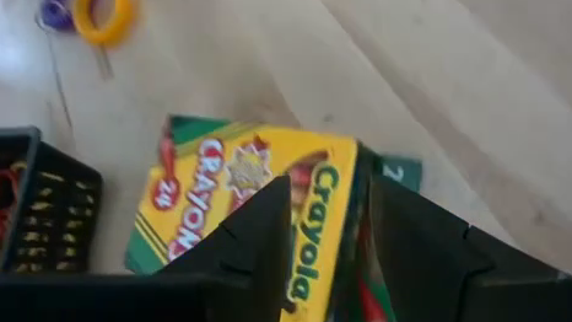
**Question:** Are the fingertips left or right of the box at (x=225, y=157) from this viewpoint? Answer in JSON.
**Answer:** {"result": "right"}

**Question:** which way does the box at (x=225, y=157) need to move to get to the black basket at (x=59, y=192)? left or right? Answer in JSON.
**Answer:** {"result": "left"}

